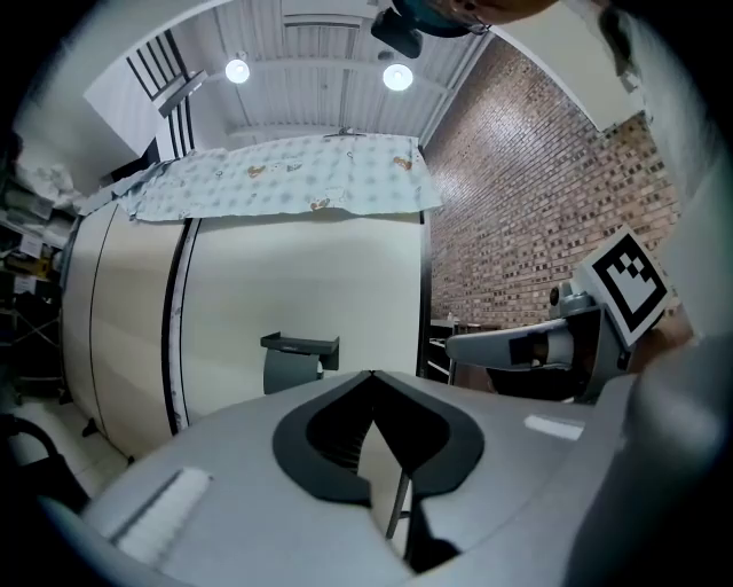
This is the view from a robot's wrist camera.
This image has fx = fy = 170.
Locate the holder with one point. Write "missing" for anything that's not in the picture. 299,358
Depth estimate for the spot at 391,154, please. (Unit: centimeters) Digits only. 53.3
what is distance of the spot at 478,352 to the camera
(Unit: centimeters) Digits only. 11.6
